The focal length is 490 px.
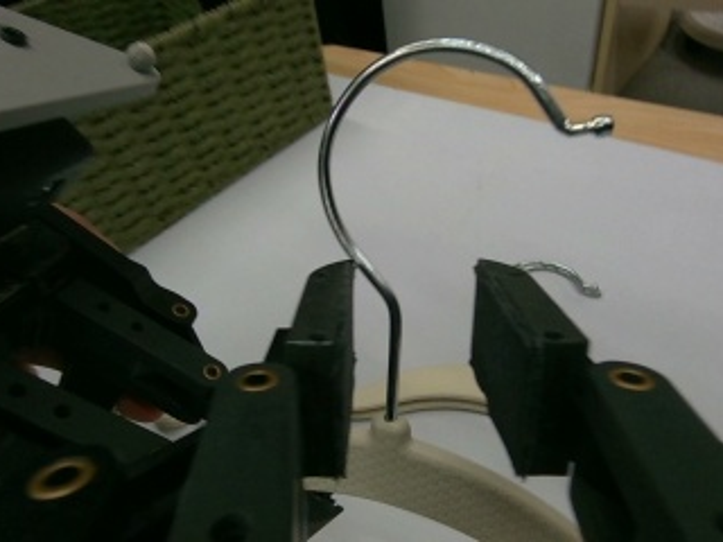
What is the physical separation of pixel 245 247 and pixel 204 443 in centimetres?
29.5

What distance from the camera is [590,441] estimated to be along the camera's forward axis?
0.07 metres

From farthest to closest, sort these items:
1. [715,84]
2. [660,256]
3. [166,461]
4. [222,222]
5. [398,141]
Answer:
1. [715,84]
2. [398,141]
3. [222,222]
4. [660,256]
5. [166,461]

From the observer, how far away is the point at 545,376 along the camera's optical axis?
0.07 m

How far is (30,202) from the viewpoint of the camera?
12.1 centimetres

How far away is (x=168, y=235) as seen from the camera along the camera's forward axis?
369 millimetres

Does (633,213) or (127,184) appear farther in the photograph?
(127,184)

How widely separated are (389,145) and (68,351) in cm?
31.1

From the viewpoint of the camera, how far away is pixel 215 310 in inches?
12.02

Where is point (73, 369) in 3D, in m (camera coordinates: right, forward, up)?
(-0.081, 0.141, -0.028)

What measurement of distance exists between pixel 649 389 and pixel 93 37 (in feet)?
1.97

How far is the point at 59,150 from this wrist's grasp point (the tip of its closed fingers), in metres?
0.09

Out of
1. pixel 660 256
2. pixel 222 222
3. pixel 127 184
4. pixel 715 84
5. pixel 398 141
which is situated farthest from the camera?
pixel 715 84

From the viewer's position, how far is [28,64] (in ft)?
0.34

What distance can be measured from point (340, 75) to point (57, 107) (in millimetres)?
472

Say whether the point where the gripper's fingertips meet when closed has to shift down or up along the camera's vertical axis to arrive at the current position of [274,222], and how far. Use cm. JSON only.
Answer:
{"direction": "up", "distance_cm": 4.2}

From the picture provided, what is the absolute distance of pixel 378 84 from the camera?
52.0 centimetres

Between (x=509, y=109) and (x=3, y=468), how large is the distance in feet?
1.46

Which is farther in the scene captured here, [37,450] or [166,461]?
[37,450]

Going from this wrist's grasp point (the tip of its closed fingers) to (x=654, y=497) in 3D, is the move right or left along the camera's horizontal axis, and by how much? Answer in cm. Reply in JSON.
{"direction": "right", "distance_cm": 1.7}

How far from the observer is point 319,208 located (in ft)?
1.18

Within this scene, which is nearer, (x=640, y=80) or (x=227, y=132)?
(x=227, y=132)

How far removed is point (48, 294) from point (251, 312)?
0.17 metres

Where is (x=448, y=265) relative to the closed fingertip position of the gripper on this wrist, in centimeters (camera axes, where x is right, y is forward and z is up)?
(4.1, 18.5, 1.0)

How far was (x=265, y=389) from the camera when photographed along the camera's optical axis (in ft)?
0.23

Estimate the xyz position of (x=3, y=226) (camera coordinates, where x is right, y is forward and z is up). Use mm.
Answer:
(-89, 123, 11)

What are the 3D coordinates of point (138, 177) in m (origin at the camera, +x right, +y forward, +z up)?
(-0.153, 0.341, 0.065)
